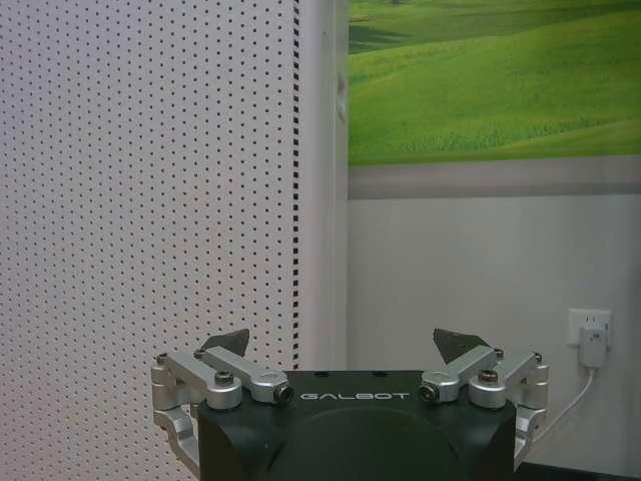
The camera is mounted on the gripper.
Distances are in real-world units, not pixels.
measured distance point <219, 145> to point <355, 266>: 572mm
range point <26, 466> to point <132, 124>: 568mm
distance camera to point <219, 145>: 524mm
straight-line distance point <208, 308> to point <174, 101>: 287mm
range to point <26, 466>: 630mm
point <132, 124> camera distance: 552mm
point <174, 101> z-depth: 536mm
